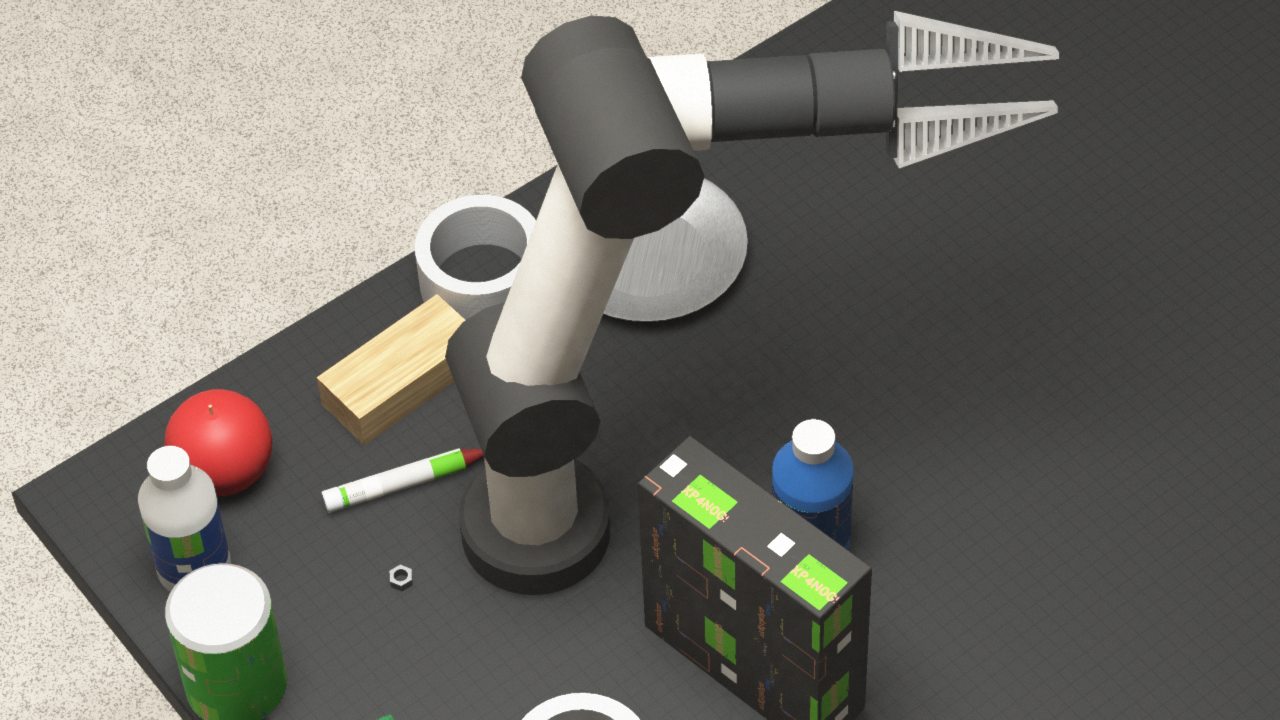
Input: distance camera the spot at 359,495
Output: 248 centimetres
Input: What's the distance from my viewpoint to the can at 226,643?
Output: 229 centimetres
Input: Less than 450 centimetres from the camera: is that where the block at 392,371 is? (Y/N)
Output: Y
Input: How far off is the box at 752,590 from whoever took this picture?
Output: 225 centimetres
Input: Of the two, the spot at 521,279 and the spot at 420,273, which is closest to the camera?
Output: the spot at 521,279
